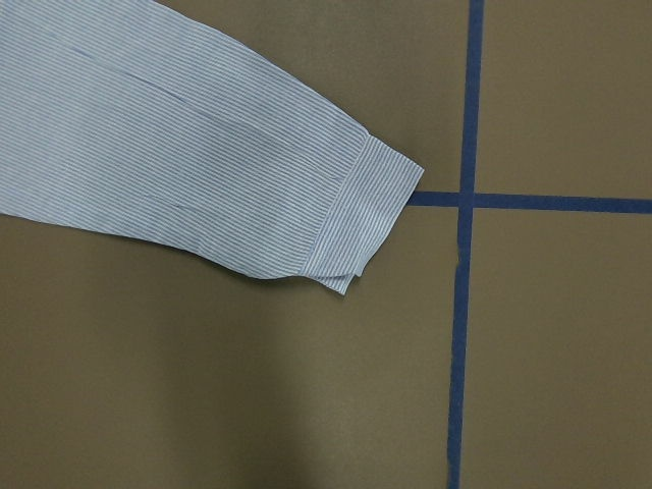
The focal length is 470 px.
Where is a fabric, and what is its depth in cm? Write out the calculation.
Location: (148, 127)
Edges: (170, 245), (224, 35)
Size in the image = sqrt((224 - 170)**2 + (245 - 35)**2) = 217 px
Actual size ~ 14.6 cm
Depth = focal length * actual size / size in the image = 470 * 14.6 / 217 = 31.6 cm
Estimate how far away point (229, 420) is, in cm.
32.8
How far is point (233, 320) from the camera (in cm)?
32.7
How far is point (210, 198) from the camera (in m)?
0.320
